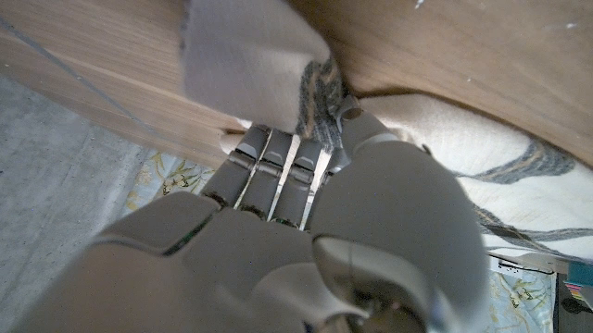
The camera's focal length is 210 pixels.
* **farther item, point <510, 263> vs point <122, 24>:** Point <510, 263>.
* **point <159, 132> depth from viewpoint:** 0.412 meters.
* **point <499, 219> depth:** 0.238 meters.
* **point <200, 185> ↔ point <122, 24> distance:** 0.629 meters.
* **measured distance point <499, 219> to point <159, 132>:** 0.554 meters.
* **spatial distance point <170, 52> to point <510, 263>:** 1.112 meters.
